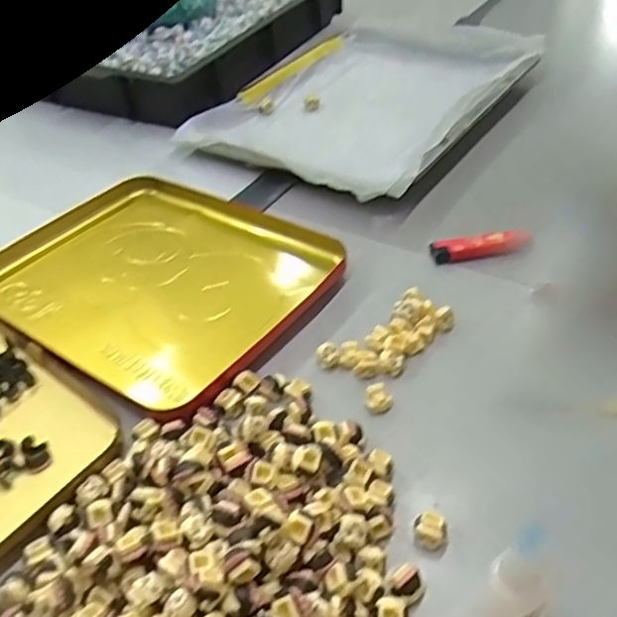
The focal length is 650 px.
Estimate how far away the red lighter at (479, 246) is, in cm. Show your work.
Edge pixels: (430, 254), (529, 240)
Real size ≈ 7.7 cm
Size in pixels = √((529 − 430)² + (254 − 240)²) = 100 px
Distance from the camera = focal length × real size / size in pixels = 650 × 7.7 / 100 = 50.0 cm
